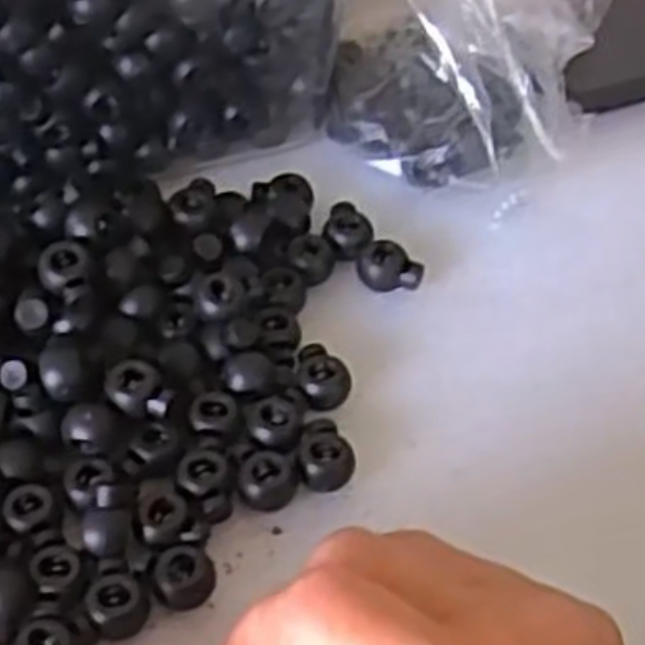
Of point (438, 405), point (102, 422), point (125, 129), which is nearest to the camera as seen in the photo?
point (102, 422)

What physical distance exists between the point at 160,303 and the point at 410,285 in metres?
0.086

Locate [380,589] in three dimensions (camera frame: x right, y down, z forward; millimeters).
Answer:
(12, 56, 242)

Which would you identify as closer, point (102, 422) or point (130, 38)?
point (102, 422)

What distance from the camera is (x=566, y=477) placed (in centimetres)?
35.8

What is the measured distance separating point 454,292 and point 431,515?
9.2cm

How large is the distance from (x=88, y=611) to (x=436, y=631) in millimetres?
116

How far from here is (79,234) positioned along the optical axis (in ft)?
1.211

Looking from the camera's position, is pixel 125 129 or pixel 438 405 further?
pixel 125 129

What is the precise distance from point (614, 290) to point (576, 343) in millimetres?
29

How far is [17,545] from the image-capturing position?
1.047 feet

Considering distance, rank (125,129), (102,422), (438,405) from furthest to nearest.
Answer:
(125,129) > (438,405) > (102,422)

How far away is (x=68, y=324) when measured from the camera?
14.41 inches

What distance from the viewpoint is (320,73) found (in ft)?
1.427

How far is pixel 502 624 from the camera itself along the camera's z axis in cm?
23.5

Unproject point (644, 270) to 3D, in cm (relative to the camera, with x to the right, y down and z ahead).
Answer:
(11.3, -1.8, 41.7)

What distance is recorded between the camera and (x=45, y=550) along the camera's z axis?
12.44 inches

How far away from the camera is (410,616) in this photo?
0.234 metres

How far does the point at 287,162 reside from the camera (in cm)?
45.1

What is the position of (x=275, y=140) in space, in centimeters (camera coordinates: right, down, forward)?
(-1.8, -6.9, 44.9)

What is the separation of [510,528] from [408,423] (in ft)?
0.155
